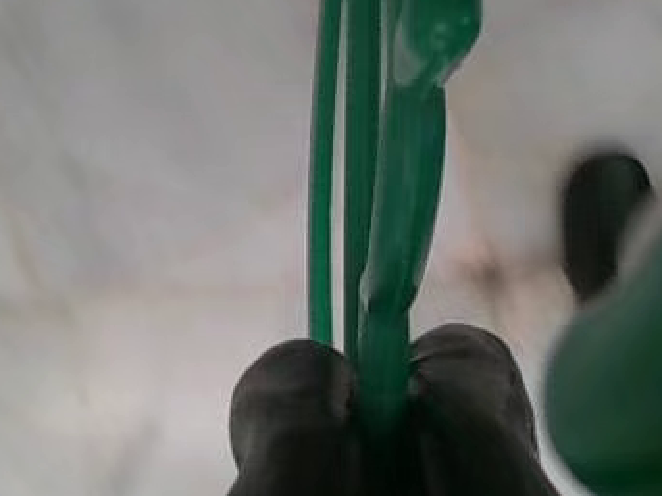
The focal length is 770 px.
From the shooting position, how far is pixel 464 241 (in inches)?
23.51

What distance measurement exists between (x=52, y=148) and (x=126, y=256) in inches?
4.15

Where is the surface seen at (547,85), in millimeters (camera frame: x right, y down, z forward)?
(156, -116, 565)

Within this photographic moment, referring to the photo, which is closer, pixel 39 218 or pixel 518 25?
pixel 518 25

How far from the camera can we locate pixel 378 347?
0.262 ft

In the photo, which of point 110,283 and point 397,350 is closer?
point 397,350

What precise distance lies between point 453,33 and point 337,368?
37mm

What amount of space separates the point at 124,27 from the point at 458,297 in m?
0.334

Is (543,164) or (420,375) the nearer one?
(420,375)

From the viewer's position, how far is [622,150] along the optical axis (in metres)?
0.574

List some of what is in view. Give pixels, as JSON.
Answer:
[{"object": "hanger", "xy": [391, 122]}]

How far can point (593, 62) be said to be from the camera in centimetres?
56.0

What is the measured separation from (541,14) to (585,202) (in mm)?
140

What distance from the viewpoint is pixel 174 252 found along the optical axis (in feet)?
2.069

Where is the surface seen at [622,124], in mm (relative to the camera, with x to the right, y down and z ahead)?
(212, -89, 570)

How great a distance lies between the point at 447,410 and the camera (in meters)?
0.075

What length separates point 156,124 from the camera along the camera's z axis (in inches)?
23.99

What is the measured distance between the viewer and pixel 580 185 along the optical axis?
578 millimetres
